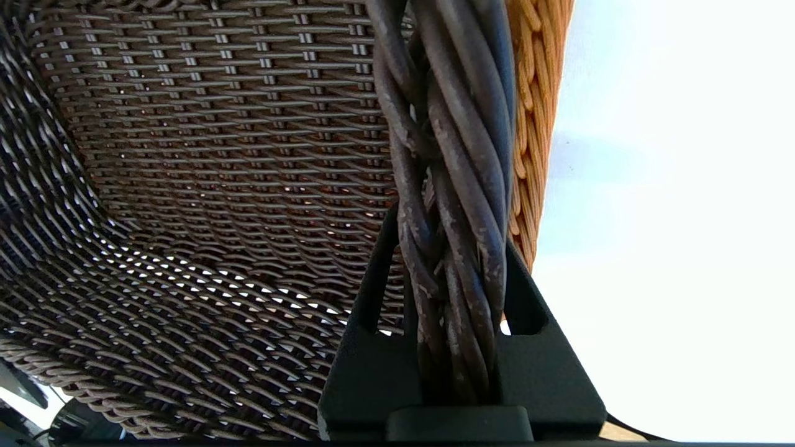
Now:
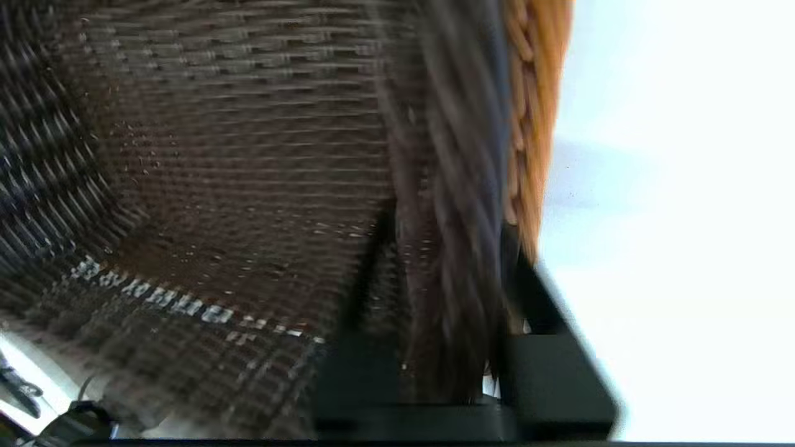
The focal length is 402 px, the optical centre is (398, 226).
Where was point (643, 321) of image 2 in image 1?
[637, 299]
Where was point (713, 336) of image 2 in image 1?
[702, 312]
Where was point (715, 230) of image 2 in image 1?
[701, 211]
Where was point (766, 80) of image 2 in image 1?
[743, 73]
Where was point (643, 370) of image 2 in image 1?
[638, 347]
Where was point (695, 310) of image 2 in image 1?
[685, 287]
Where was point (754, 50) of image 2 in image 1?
[733, 46]
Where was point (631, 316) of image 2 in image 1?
[626, 294]
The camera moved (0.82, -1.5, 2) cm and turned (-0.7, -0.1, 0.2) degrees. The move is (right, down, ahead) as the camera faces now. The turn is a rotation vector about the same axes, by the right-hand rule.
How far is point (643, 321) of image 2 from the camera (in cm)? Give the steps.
Same point in image 1: (637, 299)
Lens distortion: small
With the camera's turn undone = (637, 299) rotated by (0.7, 0.1, -0.2) degrees = (638, 293)
Shift in y = 293 - 321 = -28 px
Pixels from centre = 293 - 226 = 67 px
Depth = (focal length * move down - pixels from centre * move ahead) / shift = (402 * (-1.5) - 67 * 2) / (-28) = (-603 - 134) / (-28) = -737 / (-28) = 26.3 cm
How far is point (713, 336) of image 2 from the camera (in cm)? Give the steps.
Same point in image 1: (702, 312)
Lens distortion: small
With the camera's turn undone = (702, 312) rotated by (0.7, 0.1, -0.2) degrees = (703, 306)
Shift in y = 306 - 336 = -30 px
Pixels from centre = 306 - 226 = 80 px
Depth = (focal length * move down - pixels from centre * move ahead) / shift = (402 * (-1.5) - 80 * 2) / (-30) = (-603 - 160) / (-30) = -763 / (-30) = 25.4 cm
